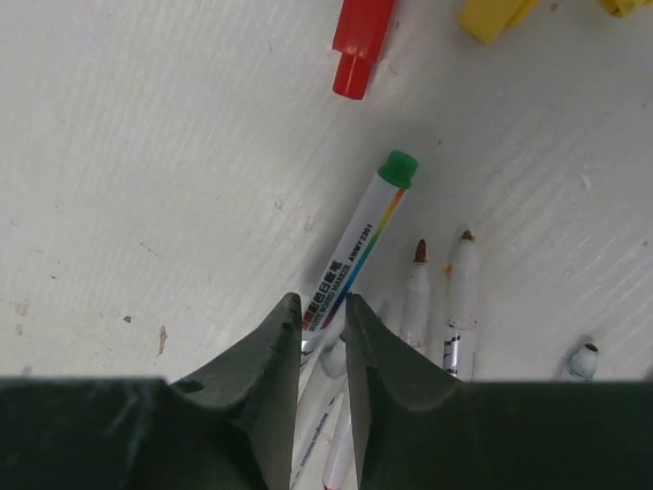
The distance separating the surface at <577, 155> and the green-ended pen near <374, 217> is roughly two inches.
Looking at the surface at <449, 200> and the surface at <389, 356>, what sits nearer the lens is the surface at <389, 356>.
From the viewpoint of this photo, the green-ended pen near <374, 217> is five inches away.
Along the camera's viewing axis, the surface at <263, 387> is three inches out.
